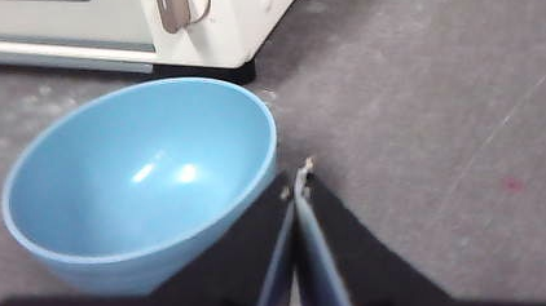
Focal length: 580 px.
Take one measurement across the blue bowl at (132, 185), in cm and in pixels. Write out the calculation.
Physical size: about 12.0 cm
Edges: (39, 258), (248, 91)
Size in the image = sqrt((248 - 39)^2 + (258 - 91)^2) = 268 px
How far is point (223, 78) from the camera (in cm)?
40.6
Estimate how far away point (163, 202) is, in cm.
31.1
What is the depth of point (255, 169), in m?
0.293
